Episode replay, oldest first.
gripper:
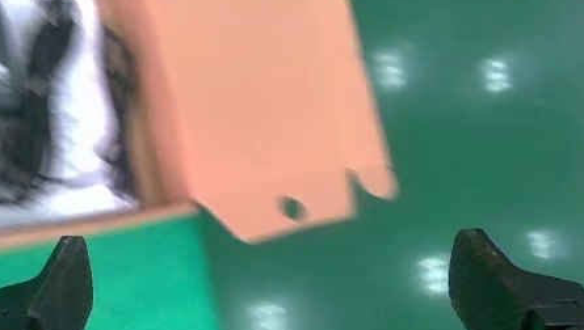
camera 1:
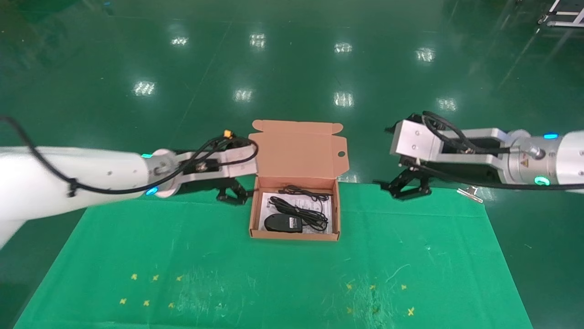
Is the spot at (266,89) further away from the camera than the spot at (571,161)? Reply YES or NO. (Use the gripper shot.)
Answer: NO
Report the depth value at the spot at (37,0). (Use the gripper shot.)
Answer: approximately 0.474 m
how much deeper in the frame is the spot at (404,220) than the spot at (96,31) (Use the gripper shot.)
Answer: approximately 0.216 m
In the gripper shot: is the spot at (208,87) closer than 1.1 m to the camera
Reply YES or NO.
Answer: YES
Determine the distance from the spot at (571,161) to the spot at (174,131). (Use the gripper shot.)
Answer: approximately 0.749 m
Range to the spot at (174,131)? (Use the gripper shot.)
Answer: approximately 0.472 m
